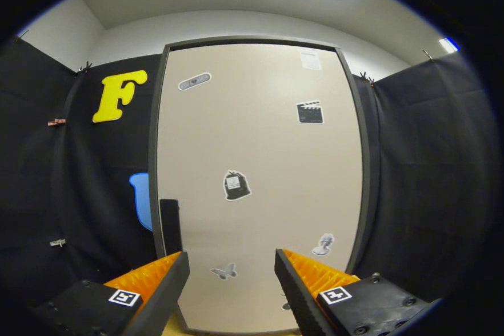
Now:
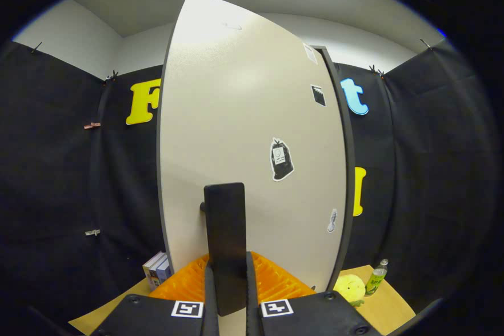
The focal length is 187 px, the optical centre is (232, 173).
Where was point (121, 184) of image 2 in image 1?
[85, 190]
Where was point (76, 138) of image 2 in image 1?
[40, 136]
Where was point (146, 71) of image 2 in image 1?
[121, 63]
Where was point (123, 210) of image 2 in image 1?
[88, 218]
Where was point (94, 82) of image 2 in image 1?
[65, 73]
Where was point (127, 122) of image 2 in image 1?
[94, 119]
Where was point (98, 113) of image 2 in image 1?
[64, 108]
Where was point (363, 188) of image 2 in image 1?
hidden
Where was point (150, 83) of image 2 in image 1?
[123, 76]
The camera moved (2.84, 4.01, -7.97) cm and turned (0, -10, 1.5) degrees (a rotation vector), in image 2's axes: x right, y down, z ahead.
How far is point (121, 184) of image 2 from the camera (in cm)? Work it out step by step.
Match in image 1: (85, 190)
Lens distortion: too large to triangulate
Depth by eye ≈ 86.2 cm
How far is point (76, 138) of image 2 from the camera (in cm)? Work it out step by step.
Match in image 1: (40, 136)
Lens distortion: too large to triangulate
Depth by eye ≈ 75.5 cm
